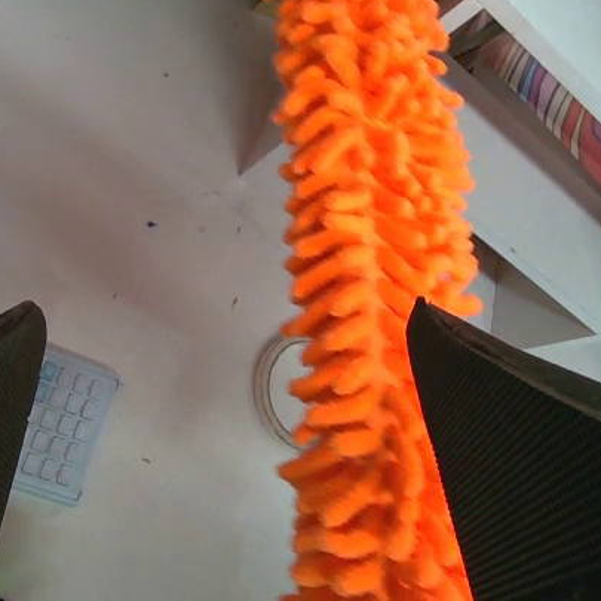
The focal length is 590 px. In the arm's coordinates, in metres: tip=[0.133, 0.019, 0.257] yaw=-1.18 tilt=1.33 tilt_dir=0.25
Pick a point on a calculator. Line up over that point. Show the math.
Calculator: at (74, 386)
Where the gripper would land: (13, 418)
Gap right in the image ~ 0.030 m
Gap up in the image ~ 0.019 m
Image right, in the arm's axes = (cos(yaw), sin(yaw)) = (cos(-1.18), sin(-1.18)) = (0.381, -0.925)
Image up, in the arm's axes = (-sin(yaw), cos(yaw)) = (0.925, 0.381)
Move = gap right * image right + gap up * image up = 0.030 * (0.381, -0.925) + 0.019 * (0.925, 0.381) = (0.029, -0.021) m
Goal = tip + move = (0.133, 0.019) + (0.029, -0.021) = (0.162, -0.002) m
Length of the move = sqrt(0.029**2 + (-0.021)**2) = 0.036 m
Lined up before moving (within 0.02 m)? 0.036 >= 0.02, so no
